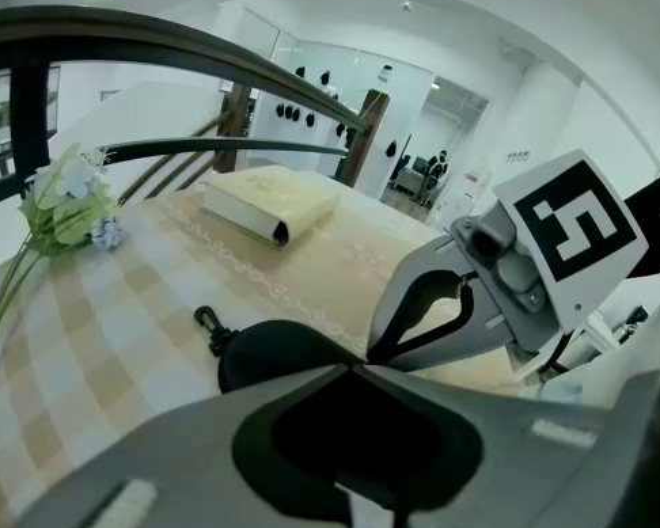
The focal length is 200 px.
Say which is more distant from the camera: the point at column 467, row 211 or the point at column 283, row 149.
The point at column 467, row 211
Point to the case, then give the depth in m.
column 269, row 353, 0.116 m
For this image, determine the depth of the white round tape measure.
I can't tell, because I don't see any white round tape measure.
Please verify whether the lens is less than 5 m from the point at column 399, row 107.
Yes
